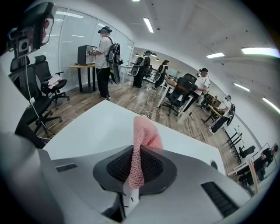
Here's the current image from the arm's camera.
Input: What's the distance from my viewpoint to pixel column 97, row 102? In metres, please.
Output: 1.393 m, roughly.
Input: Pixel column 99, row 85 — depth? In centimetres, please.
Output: About 131.9 cm from the camera.
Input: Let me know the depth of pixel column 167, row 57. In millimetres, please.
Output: It's roughly 3324 mm from the lens.
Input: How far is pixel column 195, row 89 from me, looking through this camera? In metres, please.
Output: Roughly 1.244 m.
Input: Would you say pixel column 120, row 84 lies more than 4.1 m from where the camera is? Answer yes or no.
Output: No.
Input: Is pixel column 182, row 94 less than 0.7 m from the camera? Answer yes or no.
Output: No.
